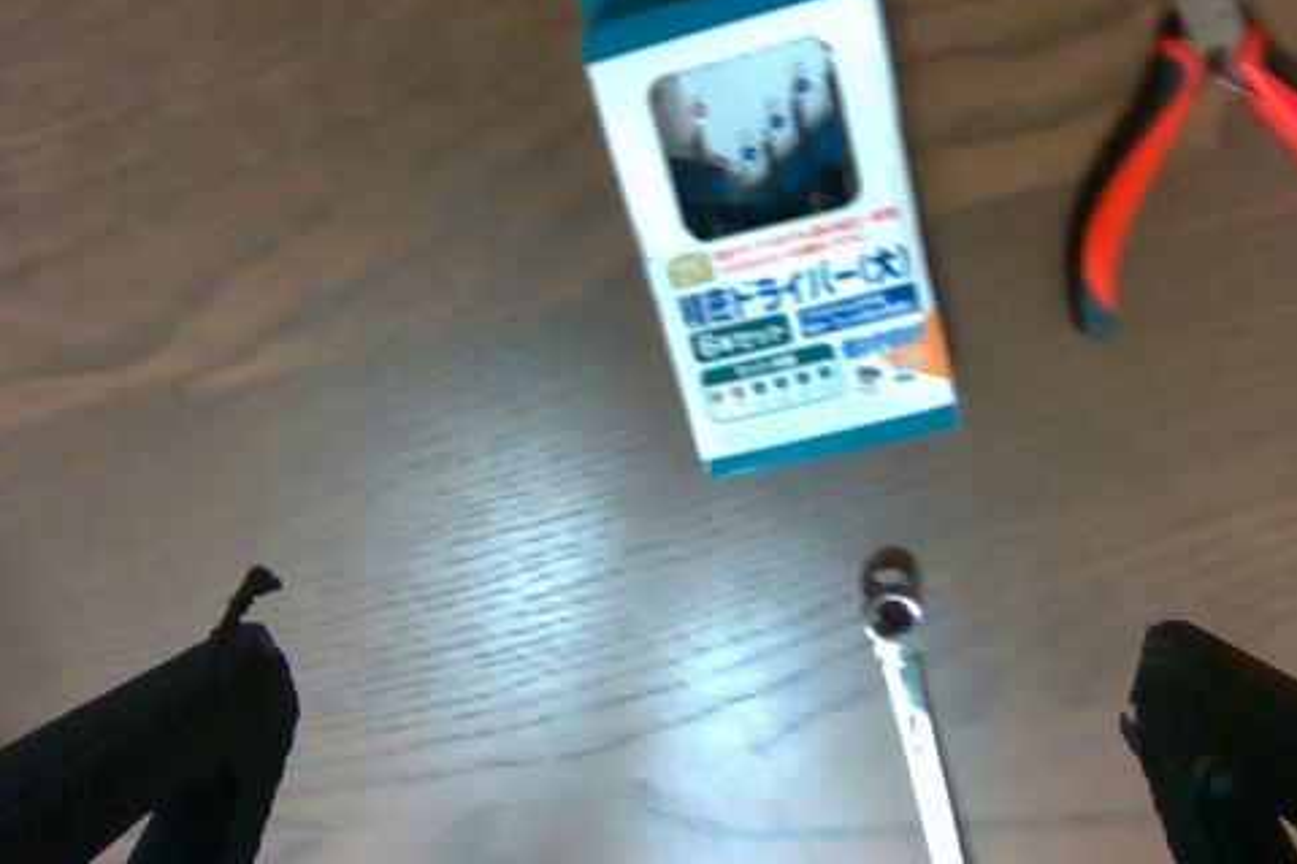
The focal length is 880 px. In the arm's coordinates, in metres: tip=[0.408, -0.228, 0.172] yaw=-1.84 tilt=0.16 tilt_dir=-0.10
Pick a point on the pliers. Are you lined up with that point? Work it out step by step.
Pliers: pixel (1214, 47)
Going straight down, the gripper lands at: (723, 347)
Offset right in the image ≈ 0.130 m
Offset up in the image ≈ 0.082 m
Image right, in the arm's axes = (cos(yaw), sin(yaw)) = (cos(-1.84), sin(-1.84)) = (-0.266, -0.964)
Image up, in the arm's axes = (-sin(yaw), cos(yaw)) = (0.964, -0.266)
Move = offset right × image right + offset up × image up = 0.130 × (-0.266, -0.964) + 0.082 × (0.964, -0.266) = (0.044, -0.147) m
Goal = tip + move = (0.408, -0.228) + (0.044, -0.147) = (0.452, -0.375) m
Length of the move = √(0.044² + (-0.147)²) = 0.153 m
Lined up (within 0.02 m)? 0.153 ≥ 0.02, so no
